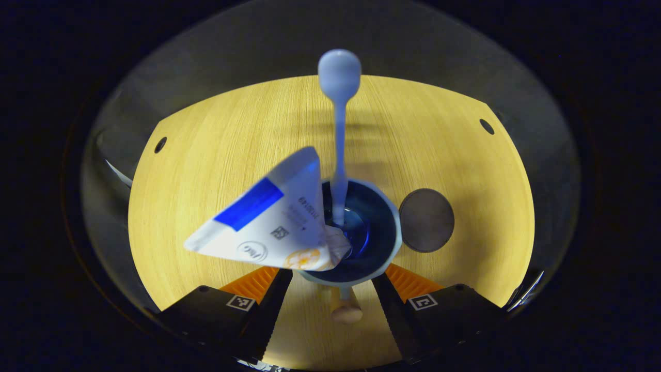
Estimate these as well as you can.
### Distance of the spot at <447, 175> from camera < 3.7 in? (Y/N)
N.

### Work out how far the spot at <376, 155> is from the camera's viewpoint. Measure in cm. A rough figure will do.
23

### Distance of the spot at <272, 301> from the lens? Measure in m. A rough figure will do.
0.08

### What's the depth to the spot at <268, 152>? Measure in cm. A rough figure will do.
24

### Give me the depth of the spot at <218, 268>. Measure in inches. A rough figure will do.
7

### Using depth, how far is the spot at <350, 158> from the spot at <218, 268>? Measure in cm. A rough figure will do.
28

